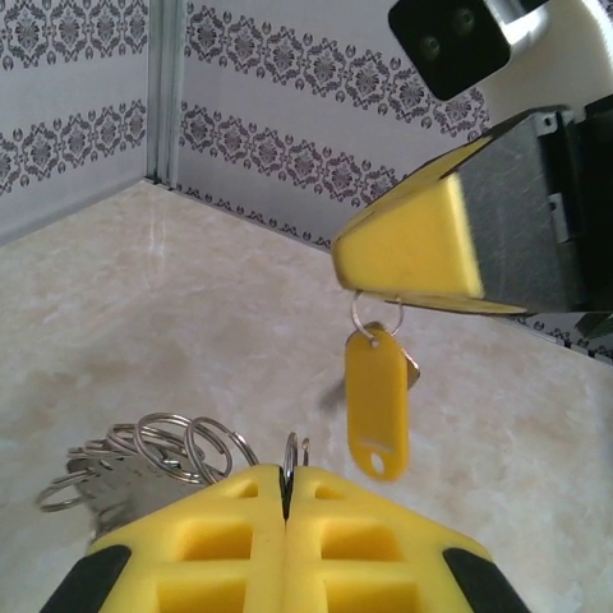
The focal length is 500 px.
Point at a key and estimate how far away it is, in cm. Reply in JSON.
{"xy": [377, 402], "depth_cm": 15.7}
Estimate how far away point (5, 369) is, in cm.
42.3
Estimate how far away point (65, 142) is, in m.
0.641
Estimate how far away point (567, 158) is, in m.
0.154
